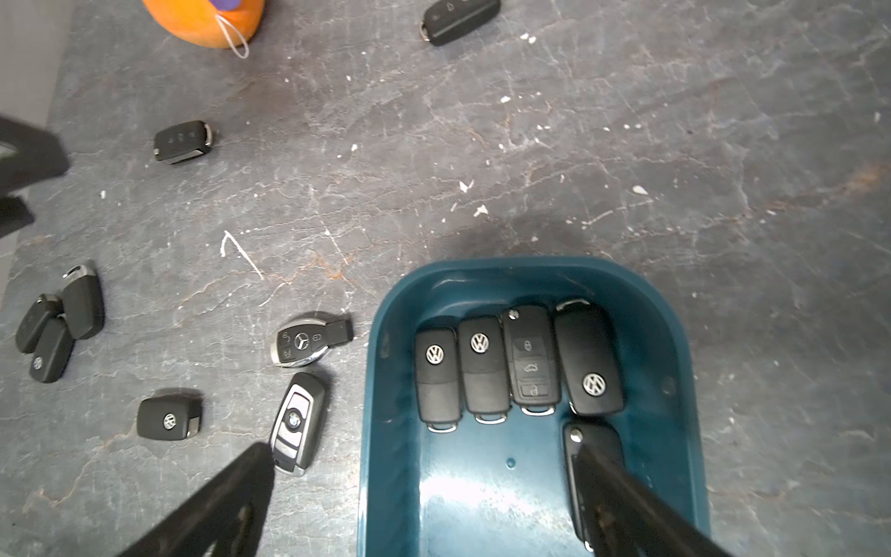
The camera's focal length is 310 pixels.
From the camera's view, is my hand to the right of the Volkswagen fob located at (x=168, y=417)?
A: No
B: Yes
B
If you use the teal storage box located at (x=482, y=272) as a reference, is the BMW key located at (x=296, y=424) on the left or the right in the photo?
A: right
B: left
B
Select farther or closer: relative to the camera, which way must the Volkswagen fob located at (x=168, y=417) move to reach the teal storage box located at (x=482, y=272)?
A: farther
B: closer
B
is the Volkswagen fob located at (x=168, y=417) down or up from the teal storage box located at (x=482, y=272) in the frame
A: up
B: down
B
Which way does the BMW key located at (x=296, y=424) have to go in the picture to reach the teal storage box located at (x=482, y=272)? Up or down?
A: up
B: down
A
